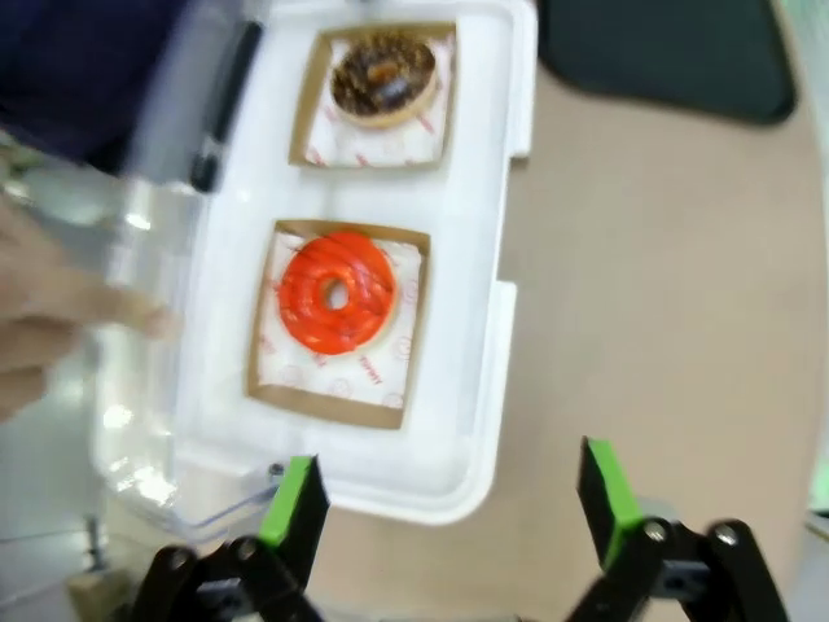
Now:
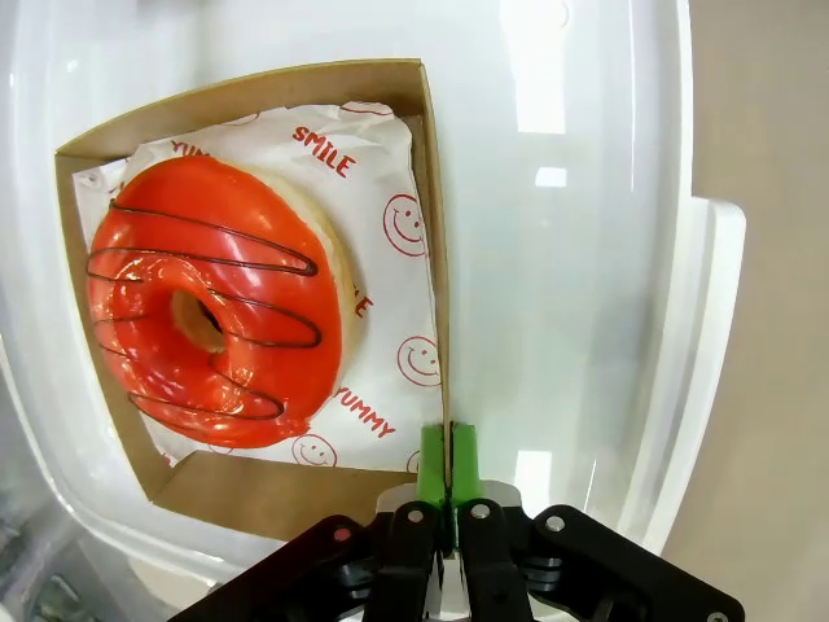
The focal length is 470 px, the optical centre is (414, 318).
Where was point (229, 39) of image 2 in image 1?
[342, 206]
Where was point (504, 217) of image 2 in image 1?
[435, 290]
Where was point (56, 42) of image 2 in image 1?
[247, 175]
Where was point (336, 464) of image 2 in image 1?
[349, 397]
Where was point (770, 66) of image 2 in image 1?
[555, 232]
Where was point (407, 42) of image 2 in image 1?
[409, 222]
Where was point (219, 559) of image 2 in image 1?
[264, 458]
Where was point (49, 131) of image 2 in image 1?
[235, 219]
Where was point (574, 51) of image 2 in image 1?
[468, 230]
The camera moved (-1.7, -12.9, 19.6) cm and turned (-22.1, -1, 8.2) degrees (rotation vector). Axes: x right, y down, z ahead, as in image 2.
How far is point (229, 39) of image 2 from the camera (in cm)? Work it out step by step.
In image 1: (342, 206)
Lens distortion: too large to triangulate
Estimated depth: about 12.8 cm
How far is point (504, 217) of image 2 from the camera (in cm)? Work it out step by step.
In image 1: (435, 290)
Lens distortion: small
Without the rotation = (435, 290) rotated by (22.1, 1, -8.2) degrees = (427, 90)
Disparity in y = 90 - 217 = -127 px
Pixels from centre = 90 - 318 = -228 px
Depth = (focal length * move down - pixels from centre * move ahead) / disparity = (470 * (-12.9) - (-228) * 19.6) / (-127) = (-6063 - (-4468.8)) / (-127) = -1594.2 / (-127) = 12.6 cm
